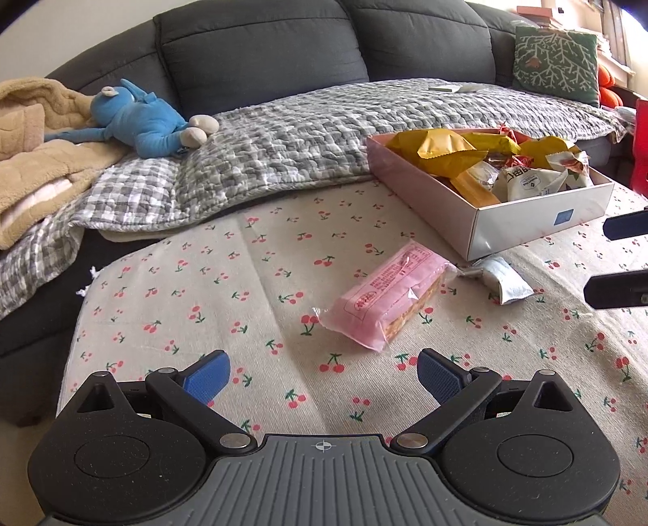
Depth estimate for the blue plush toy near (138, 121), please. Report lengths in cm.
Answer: 46.5cm
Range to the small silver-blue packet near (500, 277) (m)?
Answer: 0.181m
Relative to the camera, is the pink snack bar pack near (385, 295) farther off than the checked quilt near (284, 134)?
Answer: No
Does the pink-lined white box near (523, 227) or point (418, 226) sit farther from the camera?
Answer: Point (418, 226)
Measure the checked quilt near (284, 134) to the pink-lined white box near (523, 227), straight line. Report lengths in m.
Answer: 0.310m
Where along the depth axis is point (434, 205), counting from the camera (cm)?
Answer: 23.6cm
